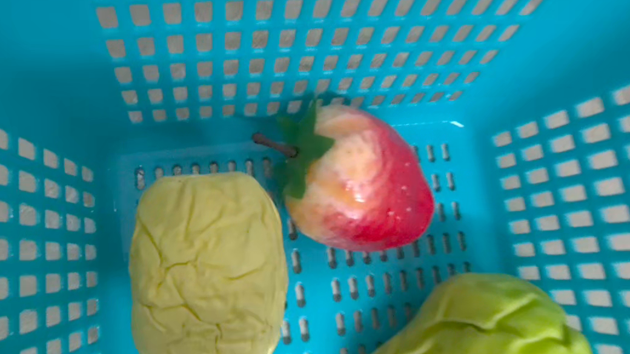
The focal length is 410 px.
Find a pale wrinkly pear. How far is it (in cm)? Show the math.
Pixel: (208, 285)
Edges: (132, 299), (286, 293)
Size in the image = sqrt((286 - 132)**2 + (299 - 293)**2) = 154 px
True size ~ 5.3 cm
Depth = focal length * true size / size in the image = 410 * 5.3 / 154 = 14.1 cm
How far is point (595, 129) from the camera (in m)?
0.172
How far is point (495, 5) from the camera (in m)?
0.154
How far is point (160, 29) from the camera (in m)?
0.139
